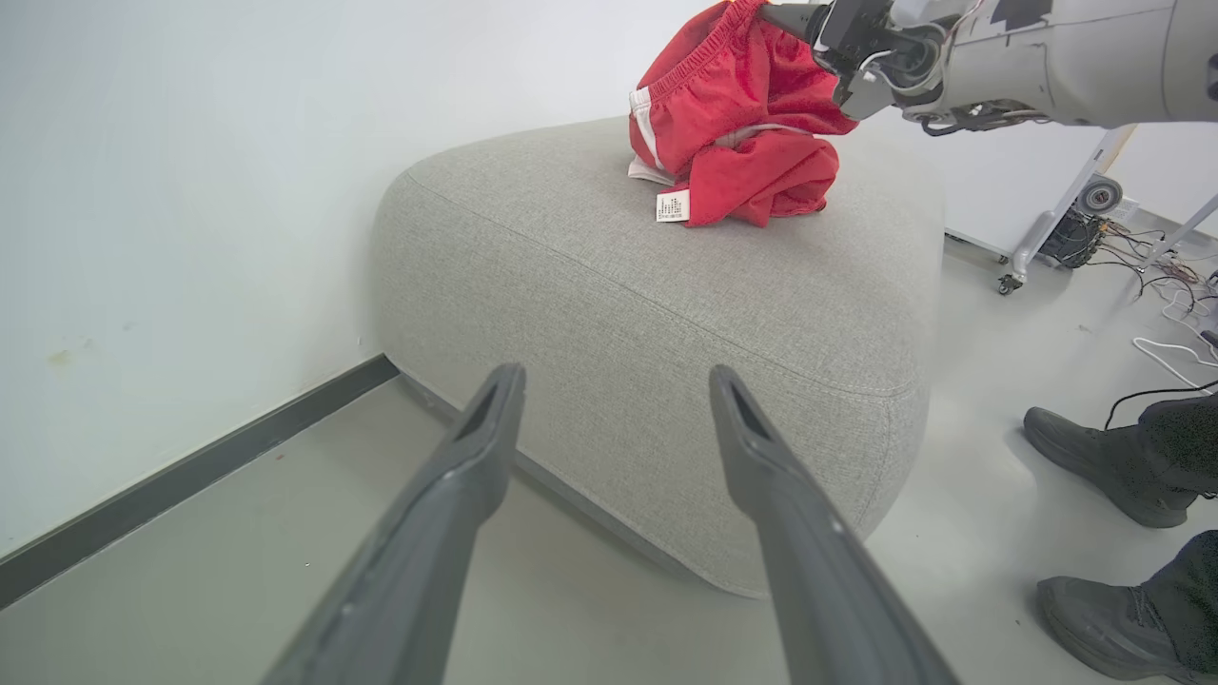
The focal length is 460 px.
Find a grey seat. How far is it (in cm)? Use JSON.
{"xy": [666, 304], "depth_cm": 36.0}
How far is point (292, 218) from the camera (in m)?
0.46
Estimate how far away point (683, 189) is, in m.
0.41
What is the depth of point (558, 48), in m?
0.65
